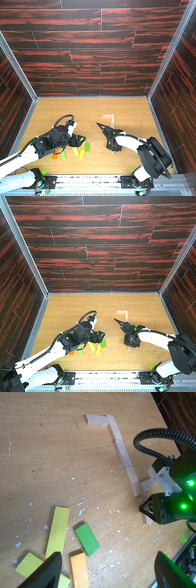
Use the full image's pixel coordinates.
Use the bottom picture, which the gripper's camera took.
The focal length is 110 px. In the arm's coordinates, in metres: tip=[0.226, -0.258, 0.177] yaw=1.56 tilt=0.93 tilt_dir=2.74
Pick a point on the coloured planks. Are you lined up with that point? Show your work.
Coloured planks: at (57, 531)
Spot straight below the gripper: (68, 546)
Gap right in the image ≈ -0.026 m
Gap up in the image ≈ 0.028 m
Image right, in the arm's axes = (cos(yaw), sin(yaw)) = (cos(1.56), sin(1.56)) = (0.011, 1.000)
Image up, in the arm's axes = (-sin(yaw), cos(yaw)) = (-1.000, 0.011)
Move = gap right × image right + gap up × image up = -0.026 × (0.011, 1.000) + 0.028 × (-1.000, 0.011) = (-0.028, -0.026) m
New position = tip + move = (0.226, -0.258) + (-0.028, -0.026) = (0.198, -0.284) m
Distance to move = √((-0.028)² + (-0.026)²) = 0.038 m
Lined up (within 0.02 m)? 0.038 ≥ 0.02, so no
